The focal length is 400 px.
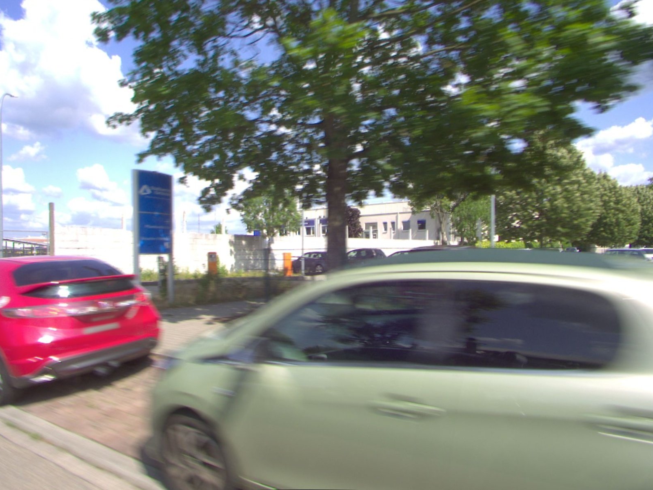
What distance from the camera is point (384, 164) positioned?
1041 centimetres

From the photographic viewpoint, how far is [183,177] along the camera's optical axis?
853 cm

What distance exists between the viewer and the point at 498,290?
1.77m

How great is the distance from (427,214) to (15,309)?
158 feet

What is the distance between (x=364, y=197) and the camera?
1086 centimetres

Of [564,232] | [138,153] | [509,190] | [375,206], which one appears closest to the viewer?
[138,153]

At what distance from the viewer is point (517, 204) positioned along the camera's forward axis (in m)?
22.6

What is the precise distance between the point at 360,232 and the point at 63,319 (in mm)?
48017

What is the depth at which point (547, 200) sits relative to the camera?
2543 centimetres

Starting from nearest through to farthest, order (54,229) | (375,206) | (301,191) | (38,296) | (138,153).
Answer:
(38,296) < (138,153) < (301,191) < (54,229) < (375,206)

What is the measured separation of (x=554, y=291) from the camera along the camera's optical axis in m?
1.69

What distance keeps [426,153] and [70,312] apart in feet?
18.8

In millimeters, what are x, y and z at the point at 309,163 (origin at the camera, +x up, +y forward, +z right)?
(2098, 10797, -479)

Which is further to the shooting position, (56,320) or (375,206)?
(375,206)

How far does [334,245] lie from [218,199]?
3172mm

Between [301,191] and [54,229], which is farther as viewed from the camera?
[54,229]

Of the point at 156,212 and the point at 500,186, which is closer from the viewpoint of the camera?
the point at 156,212

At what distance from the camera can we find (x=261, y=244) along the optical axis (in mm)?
26550

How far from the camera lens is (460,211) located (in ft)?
135

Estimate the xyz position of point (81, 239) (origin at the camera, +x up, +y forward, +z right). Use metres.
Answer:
(0.24, 17.97, -11.38)

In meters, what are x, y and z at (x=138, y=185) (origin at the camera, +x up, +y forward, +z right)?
(1.39, 9.45, -4.53)

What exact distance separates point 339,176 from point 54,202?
14984 mm

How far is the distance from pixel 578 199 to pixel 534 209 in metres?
2.00
